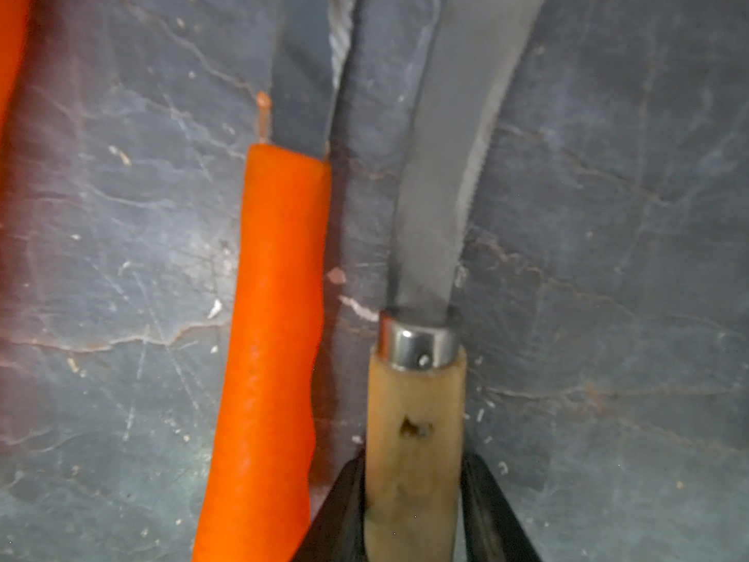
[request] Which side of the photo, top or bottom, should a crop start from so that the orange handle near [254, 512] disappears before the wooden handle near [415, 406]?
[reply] bottom
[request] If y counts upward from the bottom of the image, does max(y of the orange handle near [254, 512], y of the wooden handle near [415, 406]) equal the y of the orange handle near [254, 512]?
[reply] no
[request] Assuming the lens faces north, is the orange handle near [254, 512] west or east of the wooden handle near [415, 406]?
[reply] west
